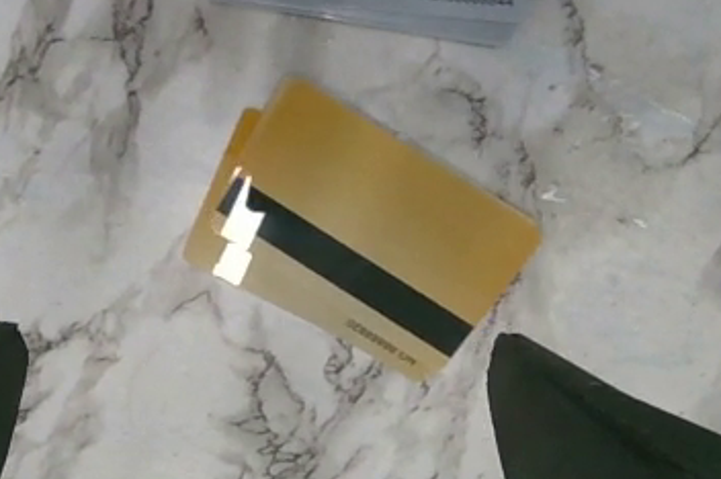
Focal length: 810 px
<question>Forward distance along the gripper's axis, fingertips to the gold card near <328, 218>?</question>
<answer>0.082 meters from the fingertips.</answer>
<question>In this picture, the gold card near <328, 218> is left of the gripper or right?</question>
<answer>Right for the gold card near <328, 218>.</answer>
